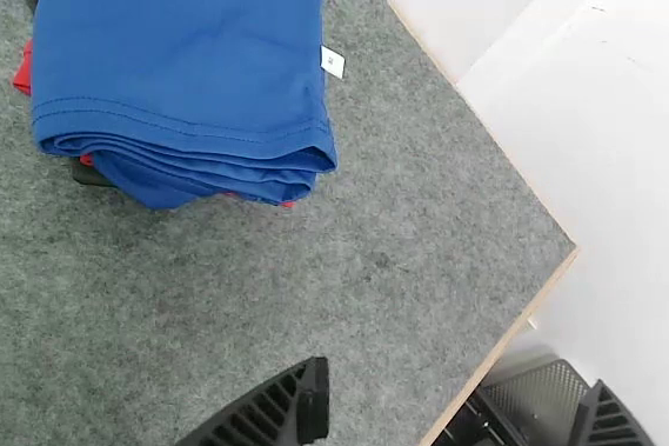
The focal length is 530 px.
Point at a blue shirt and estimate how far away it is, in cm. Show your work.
Position in the image: (178, 82)
Edge pixels: (32, 104), (325, 104)
Size in the image = 325 - 32 = 293 px
Physical size ≈ 14.0 cm
Distance from the camera = focal length * physical size / size in the image = 530 * 14.0 / 293 = 25.3 cm
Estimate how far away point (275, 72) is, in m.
0.291
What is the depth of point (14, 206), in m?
0.261
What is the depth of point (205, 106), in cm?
27.2
